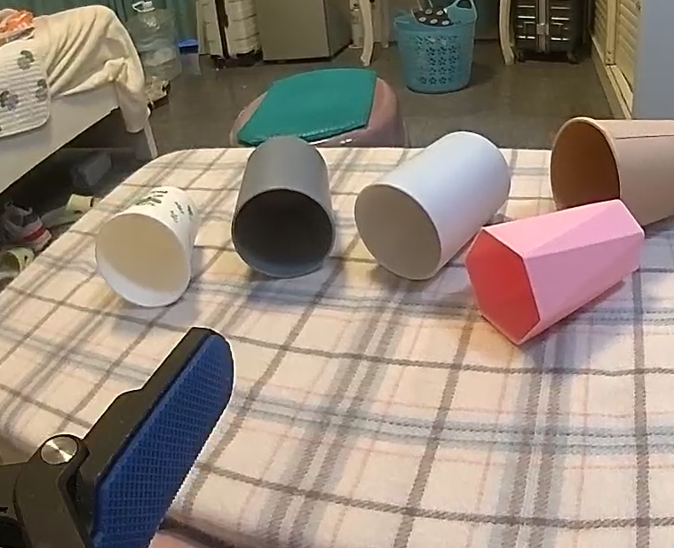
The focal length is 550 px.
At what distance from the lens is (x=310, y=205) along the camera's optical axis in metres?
0.421

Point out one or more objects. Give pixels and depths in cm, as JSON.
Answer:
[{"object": "brown cup", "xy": [629, 170], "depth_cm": 30.6}, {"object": "white printed cup", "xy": [148, 247], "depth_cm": 36.8}, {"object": "grey cup", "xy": [285, 220], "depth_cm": 42.3}, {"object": "pink faceted cup", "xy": [552, 268], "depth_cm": 27.0}]

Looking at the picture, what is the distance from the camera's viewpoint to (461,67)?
6.743ft

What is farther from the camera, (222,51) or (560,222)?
(222,51)

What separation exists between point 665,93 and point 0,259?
1924mm

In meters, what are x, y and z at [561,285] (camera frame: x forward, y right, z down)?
(0.274, 0.118, 0.008)

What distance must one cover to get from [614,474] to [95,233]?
1.531ft

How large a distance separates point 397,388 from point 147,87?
263.5cm

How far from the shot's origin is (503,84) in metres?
2.120

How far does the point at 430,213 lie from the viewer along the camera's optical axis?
32.1 cm

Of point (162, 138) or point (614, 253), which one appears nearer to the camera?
point (614, 253)

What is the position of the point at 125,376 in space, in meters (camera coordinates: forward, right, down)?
(0.333, -0.138, 0.069)

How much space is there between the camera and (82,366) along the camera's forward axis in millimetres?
344

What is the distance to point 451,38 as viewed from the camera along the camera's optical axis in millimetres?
1955

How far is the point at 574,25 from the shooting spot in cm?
212.5

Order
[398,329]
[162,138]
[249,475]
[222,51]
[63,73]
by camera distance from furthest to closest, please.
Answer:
[222,51] > [162,138] > [63,73] > [398,329] > [249,475]

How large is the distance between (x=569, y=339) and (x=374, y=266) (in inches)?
5.80

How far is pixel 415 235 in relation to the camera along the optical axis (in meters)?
0.339
